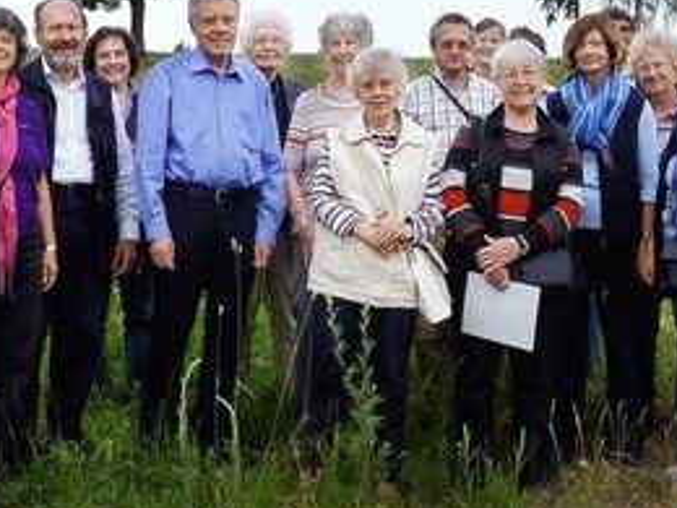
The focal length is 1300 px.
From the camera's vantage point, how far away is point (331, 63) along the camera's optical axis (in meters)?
5.94

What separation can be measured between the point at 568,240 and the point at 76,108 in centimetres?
210

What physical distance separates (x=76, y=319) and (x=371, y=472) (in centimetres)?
154

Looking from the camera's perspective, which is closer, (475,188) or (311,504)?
(311,504)

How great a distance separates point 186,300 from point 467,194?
1.27 metres

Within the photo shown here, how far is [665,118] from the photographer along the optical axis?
5.74 metres

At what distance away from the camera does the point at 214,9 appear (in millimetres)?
5611

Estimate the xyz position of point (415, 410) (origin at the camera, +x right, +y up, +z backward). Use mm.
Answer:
(354, -722, -6039)

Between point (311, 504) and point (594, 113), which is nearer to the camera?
point (311, 504)

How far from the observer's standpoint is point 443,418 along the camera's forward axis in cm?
598

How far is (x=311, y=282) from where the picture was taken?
5168 mm

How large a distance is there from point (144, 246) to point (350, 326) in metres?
1.12

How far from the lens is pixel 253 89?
5.67m

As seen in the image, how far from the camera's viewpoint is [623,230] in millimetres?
5510

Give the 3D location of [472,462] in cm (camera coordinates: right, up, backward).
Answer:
(55, -85, -533)

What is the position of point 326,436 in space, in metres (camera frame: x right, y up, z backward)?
(-0.05, -0.72, -5.17)

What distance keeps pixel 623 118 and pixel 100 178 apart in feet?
7.21

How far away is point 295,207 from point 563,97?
1248 millimetres

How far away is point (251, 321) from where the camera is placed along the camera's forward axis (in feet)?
19.3

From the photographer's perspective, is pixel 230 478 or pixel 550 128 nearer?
pixel 230 478

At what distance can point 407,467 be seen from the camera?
519 centimetres
